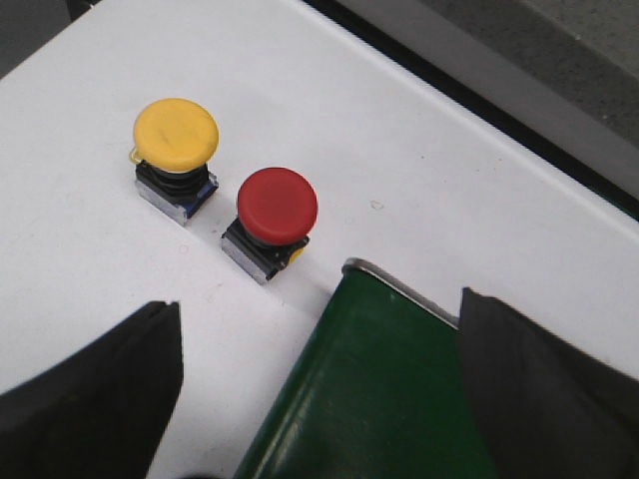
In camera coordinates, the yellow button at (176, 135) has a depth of 22.8 cm.
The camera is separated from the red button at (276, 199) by 22.7 cm.
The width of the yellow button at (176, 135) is 3.7 cm.
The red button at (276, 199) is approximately 3.7 cm in width.
